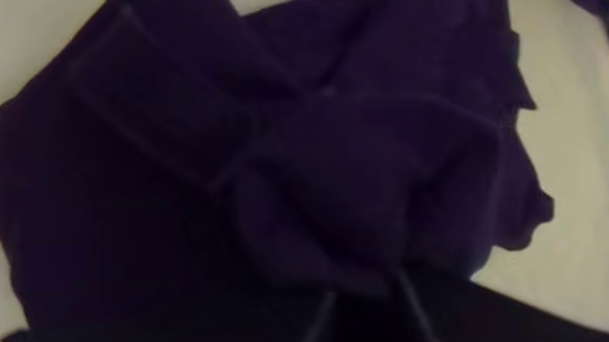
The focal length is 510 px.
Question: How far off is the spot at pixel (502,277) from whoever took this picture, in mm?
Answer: 406

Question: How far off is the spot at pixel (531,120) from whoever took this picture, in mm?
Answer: 443

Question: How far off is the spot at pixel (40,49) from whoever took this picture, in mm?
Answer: 237

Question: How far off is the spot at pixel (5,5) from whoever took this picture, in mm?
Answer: 226

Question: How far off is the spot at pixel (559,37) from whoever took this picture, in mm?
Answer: 486

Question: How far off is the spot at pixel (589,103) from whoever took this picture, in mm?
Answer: 509

